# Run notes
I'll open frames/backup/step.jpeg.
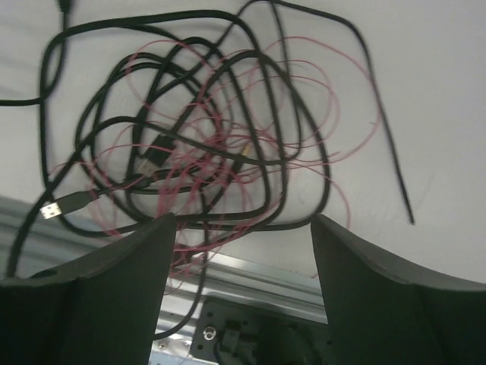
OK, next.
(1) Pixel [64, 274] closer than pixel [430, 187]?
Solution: Yes
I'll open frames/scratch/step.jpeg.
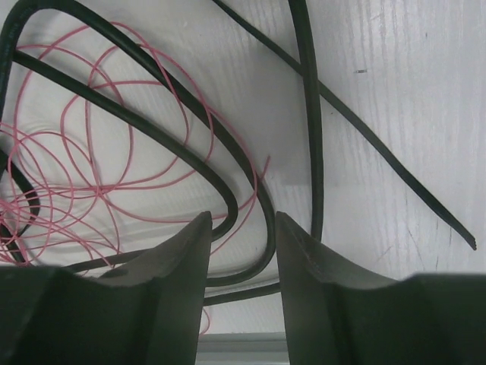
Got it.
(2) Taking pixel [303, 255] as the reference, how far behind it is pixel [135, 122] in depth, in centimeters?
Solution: 6.8 cm
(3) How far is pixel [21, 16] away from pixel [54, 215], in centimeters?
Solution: 13.1 cm
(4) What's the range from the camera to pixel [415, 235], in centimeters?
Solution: 16.8 cm
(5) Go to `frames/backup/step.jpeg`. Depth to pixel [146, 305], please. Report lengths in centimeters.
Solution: 10.6 cm
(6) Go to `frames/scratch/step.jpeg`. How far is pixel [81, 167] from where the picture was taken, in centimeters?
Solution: 18.8 cm
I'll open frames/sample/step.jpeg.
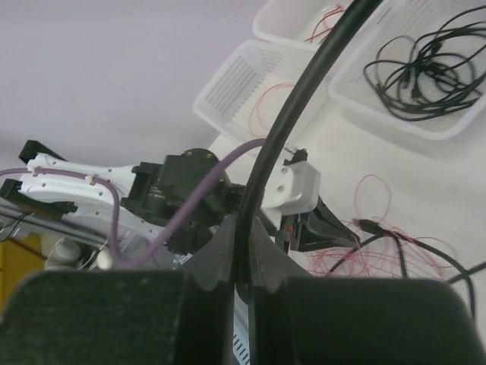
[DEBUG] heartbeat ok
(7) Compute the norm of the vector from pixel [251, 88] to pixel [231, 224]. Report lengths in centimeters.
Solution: 84.2 cm
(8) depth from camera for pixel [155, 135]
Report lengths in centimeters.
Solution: 86.3 cm
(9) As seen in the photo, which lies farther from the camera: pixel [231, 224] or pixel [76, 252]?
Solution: Pixel [76, 252]
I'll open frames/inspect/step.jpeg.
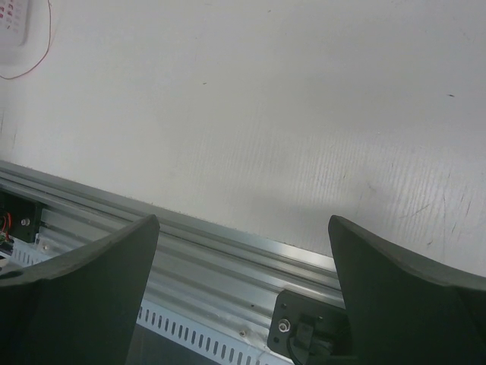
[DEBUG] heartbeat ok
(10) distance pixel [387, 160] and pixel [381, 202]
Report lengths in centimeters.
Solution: 4.3 cm
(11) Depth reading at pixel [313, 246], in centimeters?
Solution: 32.2 cm
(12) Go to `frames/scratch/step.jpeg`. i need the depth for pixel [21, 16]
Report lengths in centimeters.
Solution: 13.9 cm
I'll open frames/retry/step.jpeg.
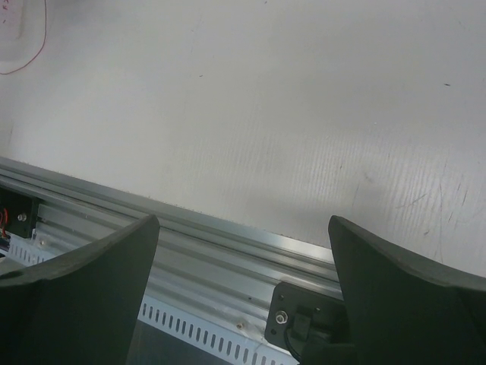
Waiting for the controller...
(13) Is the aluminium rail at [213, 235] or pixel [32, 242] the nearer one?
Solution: The aluminium rail at [213, 235]
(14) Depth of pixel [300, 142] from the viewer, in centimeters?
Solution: 32.4 cm
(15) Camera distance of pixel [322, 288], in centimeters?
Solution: 31.6 cm
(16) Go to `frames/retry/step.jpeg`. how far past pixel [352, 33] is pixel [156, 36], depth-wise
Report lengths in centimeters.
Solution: 9.1 cm
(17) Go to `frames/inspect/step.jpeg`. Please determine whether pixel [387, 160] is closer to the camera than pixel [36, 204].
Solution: Yes
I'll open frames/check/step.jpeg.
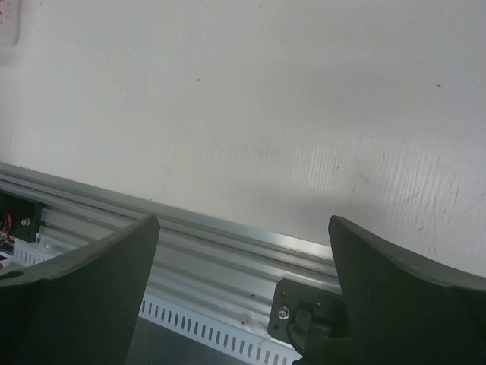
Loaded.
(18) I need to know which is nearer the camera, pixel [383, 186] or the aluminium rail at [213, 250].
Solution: Pixel [383, 186]
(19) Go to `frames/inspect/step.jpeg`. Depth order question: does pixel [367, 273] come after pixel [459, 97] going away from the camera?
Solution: No
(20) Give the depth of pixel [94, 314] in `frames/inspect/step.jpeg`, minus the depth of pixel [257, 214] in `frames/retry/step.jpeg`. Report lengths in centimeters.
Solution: -25.6 cm
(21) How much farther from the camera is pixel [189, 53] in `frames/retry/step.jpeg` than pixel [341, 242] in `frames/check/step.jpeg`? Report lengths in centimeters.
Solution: 24.6 cm
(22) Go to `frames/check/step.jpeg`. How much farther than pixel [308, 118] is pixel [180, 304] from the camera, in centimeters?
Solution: 6.6 cm
